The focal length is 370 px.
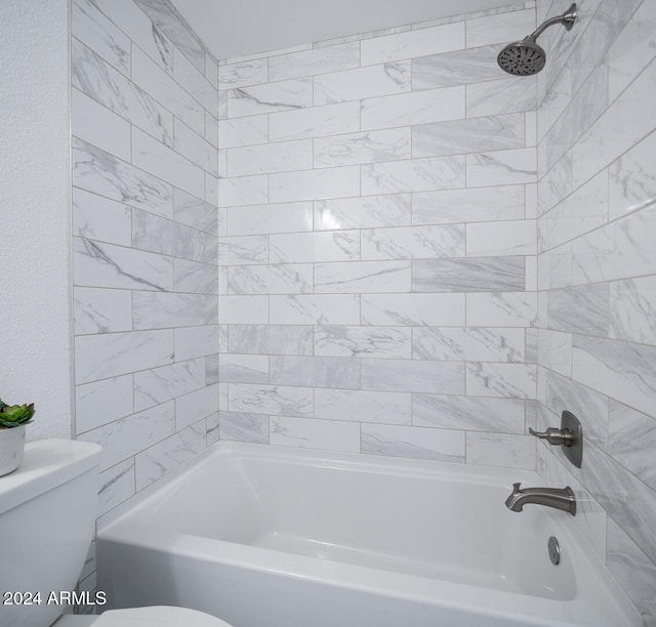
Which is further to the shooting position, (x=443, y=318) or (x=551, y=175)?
(x=443, y=318)

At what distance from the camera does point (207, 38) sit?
179 centimetres

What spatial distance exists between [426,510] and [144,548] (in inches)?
43.6

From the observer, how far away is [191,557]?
1086mm

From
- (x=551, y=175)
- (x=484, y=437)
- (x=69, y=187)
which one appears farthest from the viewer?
(x=484, y=437)

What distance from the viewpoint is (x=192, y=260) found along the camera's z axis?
1727 millimetres

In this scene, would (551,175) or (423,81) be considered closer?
(551,175)

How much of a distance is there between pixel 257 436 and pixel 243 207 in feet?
3.92

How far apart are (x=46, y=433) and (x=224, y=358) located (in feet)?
3.12

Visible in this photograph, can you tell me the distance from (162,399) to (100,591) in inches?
25.1

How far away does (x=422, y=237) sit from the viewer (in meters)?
1.69

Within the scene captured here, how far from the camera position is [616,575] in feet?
3.00

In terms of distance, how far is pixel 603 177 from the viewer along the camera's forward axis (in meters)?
0.98

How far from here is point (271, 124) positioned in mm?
1885

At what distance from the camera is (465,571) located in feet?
5.08

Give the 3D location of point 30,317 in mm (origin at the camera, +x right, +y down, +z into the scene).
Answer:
(-814, 10, 1015)

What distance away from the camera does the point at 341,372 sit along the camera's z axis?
5.92 ft

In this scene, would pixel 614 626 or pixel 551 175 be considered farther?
pixel 551 175

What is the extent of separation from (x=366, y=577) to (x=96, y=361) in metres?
1.04

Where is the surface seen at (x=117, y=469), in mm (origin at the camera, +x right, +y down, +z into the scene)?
(-735, 545, 1294)

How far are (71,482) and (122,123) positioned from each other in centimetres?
117

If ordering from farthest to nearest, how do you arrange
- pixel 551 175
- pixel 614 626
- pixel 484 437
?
pixel 484 437
pixel 551 175
pixel 614 626

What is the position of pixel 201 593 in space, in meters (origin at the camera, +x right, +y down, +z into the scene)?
(-0.37, 0.82, 1.08)
